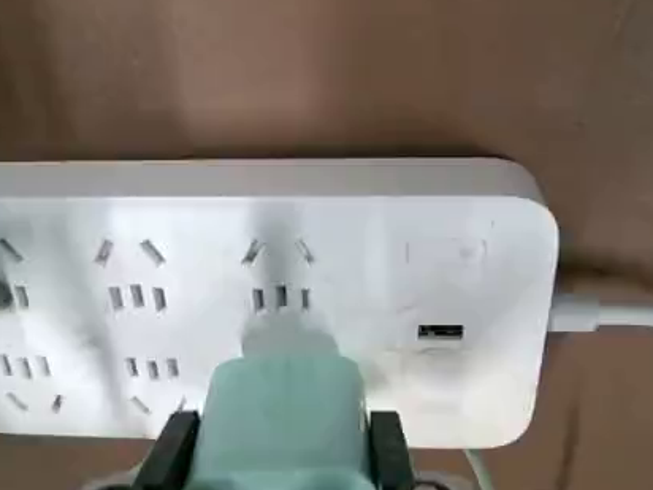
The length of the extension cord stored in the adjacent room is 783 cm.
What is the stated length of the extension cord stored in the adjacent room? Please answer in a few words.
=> 783 cm
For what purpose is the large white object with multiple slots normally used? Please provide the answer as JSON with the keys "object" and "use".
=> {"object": "power strip", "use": "supplying electricity to several plugged-in devices"}
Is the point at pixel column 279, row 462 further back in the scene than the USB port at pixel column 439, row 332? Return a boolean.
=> False
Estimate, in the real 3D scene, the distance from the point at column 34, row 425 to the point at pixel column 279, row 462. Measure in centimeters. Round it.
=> 11
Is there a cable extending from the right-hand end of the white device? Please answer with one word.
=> Yes
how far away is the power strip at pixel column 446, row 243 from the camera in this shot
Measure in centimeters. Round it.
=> 16
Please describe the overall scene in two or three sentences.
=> A white power strip with rounded corners lies on a brown surface, with several groups of socket slots and a USB port visible on its face. A pale green object flanked by two dark pieces enters from the bottom edge and partly covers the strip. A white cable leads away to the right.
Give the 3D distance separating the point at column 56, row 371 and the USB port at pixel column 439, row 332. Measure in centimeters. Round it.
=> 12
